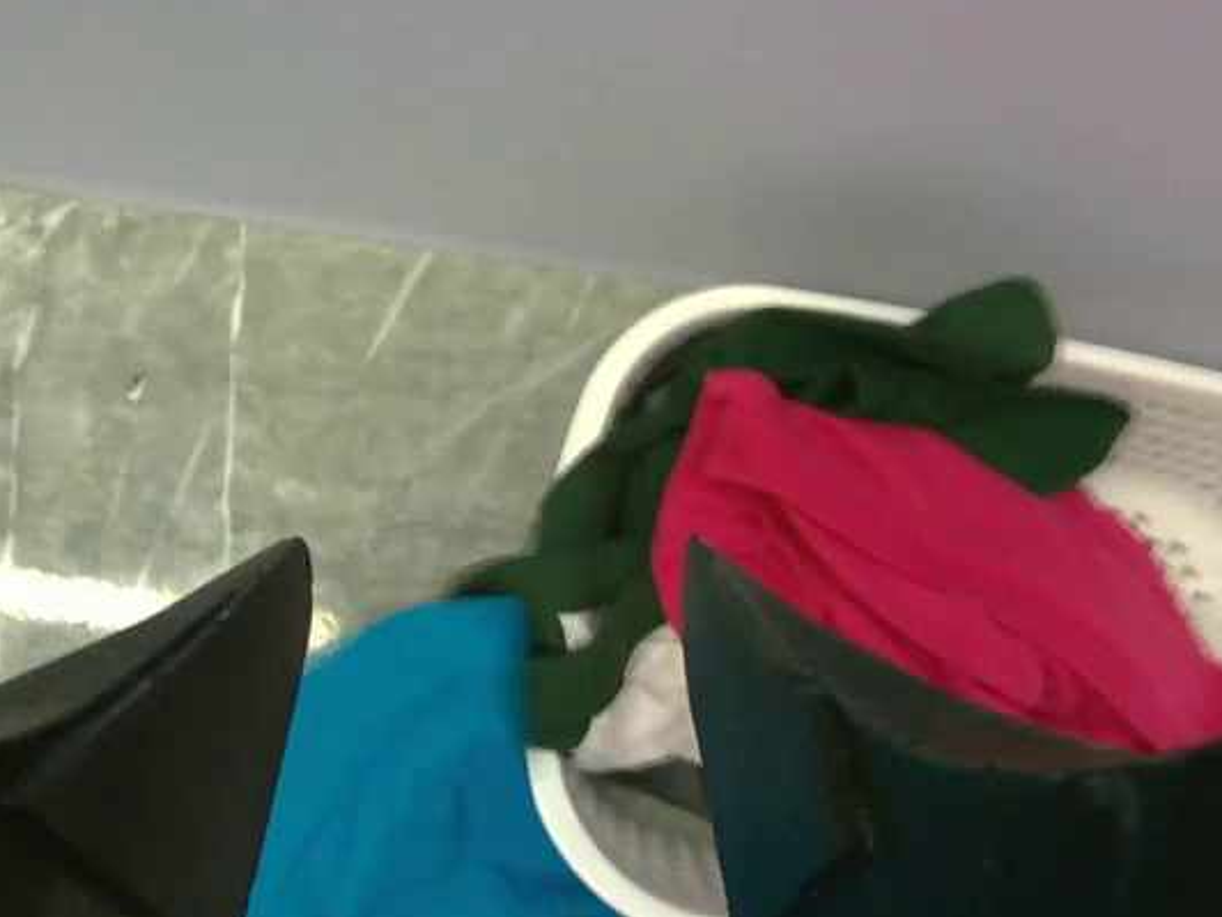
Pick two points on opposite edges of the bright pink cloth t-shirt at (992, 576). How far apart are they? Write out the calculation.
True size: about 20.2 cm
Edges: (669, 487), (1191, 631)
Apparent size = sqrt((1191 - 669)^2 + (631 - 487)^2) = 541 px
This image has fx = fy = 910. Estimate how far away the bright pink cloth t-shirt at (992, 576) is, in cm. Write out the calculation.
Distance from the camera = focal length * true size / apparent size = 910 * 20.2 / 541 = 34.0 cm
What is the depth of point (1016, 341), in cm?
34.0
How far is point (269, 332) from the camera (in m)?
0.432
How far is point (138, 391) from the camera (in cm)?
42.2
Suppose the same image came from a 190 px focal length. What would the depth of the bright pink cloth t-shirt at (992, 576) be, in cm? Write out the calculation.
Distance from the camera = focal length * true size / apparent size = 190 * 20.2 / 541 = 7.1 cm
